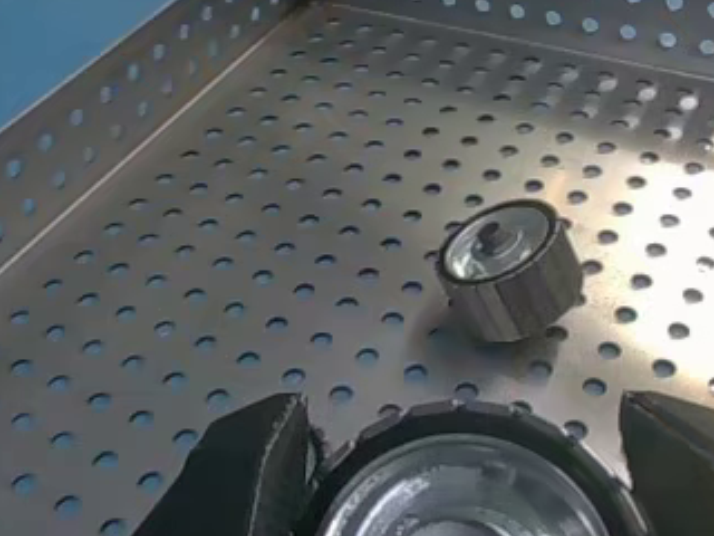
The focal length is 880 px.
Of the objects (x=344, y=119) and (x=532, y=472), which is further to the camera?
(x=344, y=119)

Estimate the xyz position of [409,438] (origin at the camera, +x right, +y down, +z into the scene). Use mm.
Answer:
(5, 17, 86)

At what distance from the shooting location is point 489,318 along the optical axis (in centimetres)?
22.4

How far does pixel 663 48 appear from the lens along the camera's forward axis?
12.09 inches

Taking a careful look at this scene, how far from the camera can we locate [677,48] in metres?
0.30

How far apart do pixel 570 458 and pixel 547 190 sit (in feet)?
0.65

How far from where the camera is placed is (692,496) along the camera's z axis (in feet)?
0.27

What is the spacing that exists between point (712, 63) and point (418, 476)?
26.2cm

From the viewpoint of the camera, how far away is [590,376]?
8.81 inches

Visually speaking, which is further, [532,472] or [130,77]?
[130,77]

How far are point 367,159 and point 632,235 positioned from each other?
8.9 centimetres

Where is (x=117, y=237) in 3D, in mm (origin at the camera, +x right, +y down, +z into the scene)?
(-75, -9, 278)

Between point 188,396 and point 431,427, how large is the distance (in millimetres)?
154

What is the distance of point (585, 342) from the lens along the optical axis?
9.11 inches

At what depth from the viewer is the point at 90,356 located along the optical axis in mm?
244

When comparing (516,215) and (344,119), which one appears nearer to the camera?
(516,215)

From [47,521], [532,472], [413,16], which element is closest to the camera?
[532,472]

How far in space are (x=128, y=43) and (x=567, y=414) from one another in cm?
18.4

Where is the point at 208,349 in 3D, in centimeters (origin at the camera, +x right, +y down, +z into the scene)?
(-4.1, 2.3, 24.3)

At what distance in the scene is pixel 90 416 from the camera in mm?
229

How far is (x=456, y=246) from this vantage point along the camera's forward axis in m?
0.24

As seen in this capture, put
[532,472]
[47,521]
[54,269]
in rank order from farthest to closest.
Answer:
[54,269] → [47,521] → [532,472]

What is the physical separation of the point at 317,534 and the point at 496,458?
0.062 feet
